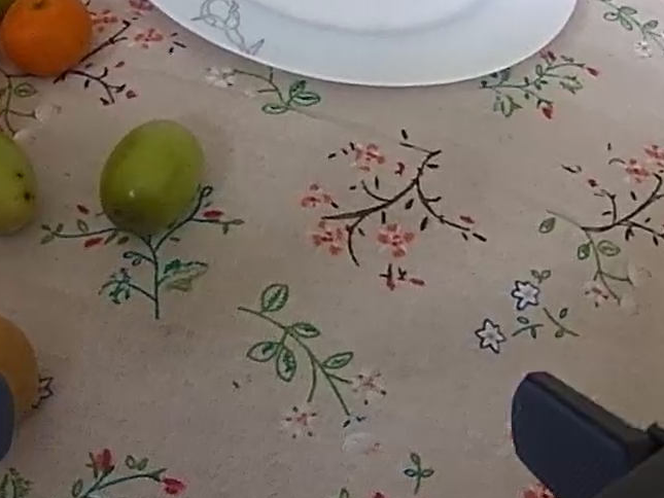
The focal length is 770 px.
what sideways direction should the green fruit at pixel (155,168) move in to be centred in the image horizontally?
1: left
2: right
2
In terms of width, is the green fruit at pixel (155,168) larger than 1.5 inches?
1: Yes
2: No
2
